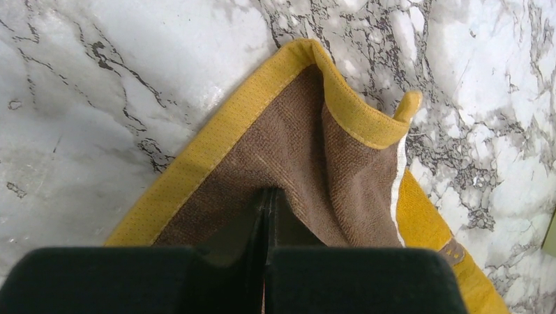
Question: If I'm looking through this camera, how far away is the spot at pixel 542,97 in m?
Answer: 0.292

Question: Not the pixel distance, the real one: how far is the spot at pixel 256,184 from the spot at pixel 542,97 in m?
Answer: 0.320

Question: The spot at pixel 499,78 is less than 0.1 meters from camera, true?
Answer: No.

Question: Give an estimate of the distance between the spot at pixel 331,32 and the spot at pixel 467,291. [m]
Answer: 0.271

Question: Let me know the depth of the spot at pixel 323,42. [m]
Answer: 0.148

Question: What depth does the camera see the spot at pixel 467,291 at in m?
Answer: 0.275

